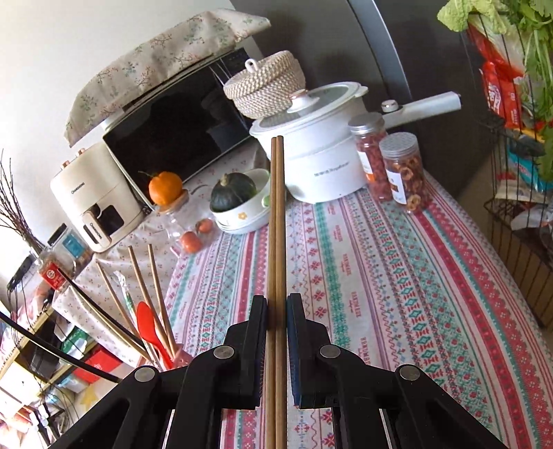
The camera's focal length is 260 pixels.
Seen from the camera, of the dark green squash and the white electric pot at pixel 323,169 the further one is the dark green squash.
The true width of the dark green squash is 10.0 centimetres.
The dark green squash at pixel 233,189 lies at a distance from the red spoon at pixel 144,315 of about 34.3 centimetres.
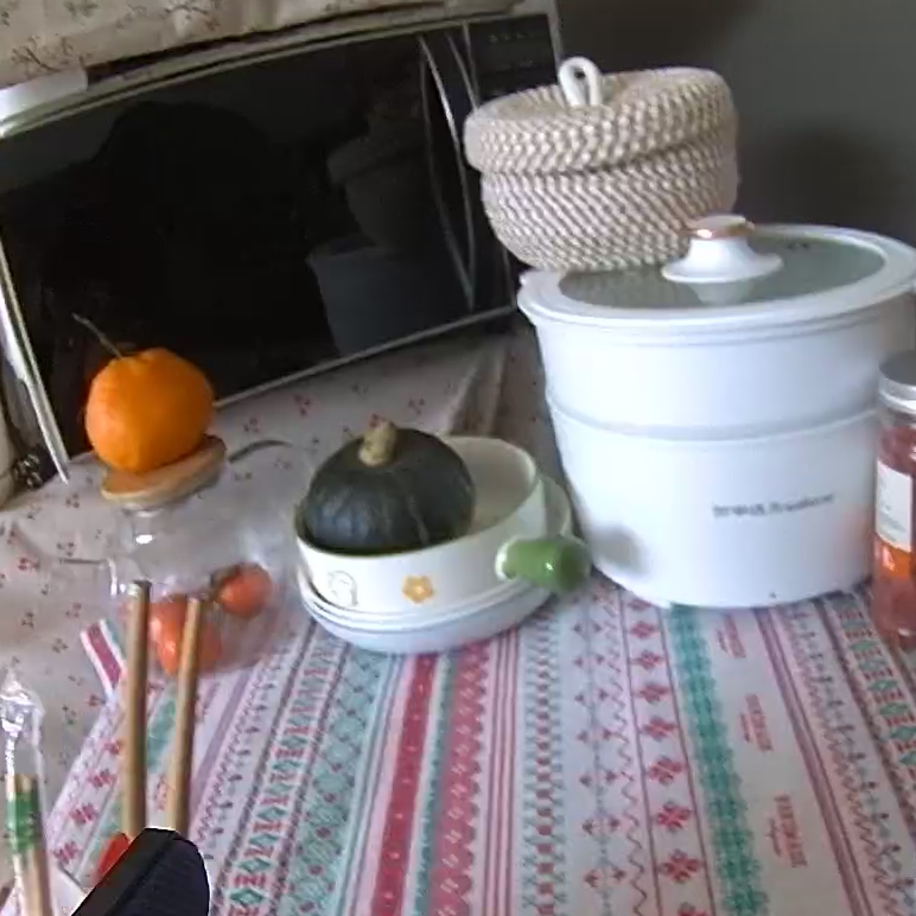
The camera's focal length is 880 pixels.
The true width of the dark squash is 9.6 centimetres.
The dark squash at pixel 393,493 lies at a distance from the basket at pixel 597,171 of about 21.4 centimetres.
